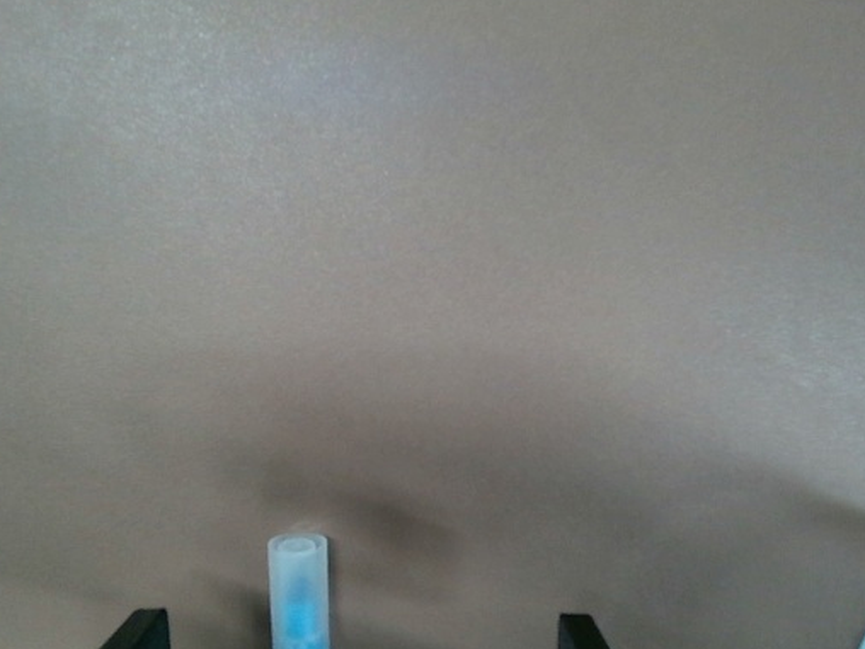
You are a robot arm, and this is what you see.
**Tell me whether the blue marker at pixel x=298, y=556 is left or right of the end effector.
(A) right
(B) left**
(B) left

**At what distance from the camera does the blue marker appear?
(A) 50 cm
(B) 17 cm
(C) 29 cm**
(B) 17 cm

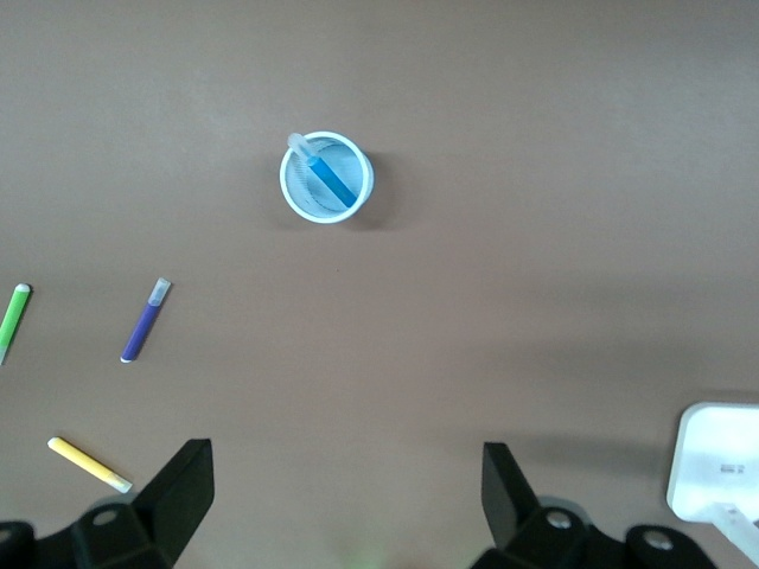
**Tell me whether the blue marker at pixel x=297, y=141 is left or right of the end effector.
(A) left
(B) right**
(A) left

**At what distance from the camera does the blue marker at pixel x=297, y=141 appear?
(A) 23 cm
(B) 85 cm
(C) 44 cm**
(C) 44 cm

